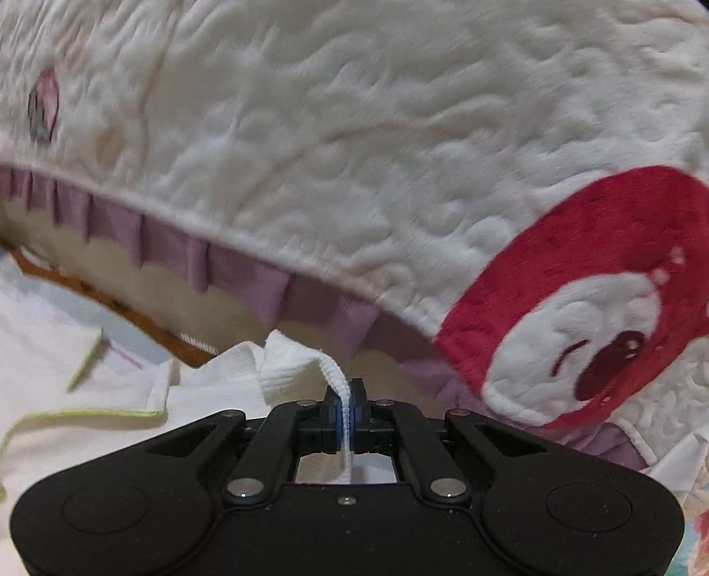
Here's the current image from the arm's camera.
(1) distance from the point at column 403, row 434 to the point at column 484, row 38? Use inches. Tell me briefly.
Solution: The distance is about 6.2 inches.
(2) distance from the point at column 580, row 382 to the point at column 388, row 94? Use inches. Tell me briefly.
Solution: The distance is about 6.8 inches.
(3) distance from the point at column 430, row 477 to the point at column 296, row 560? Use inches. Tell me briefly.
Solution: The distance is about 1.2 inches.
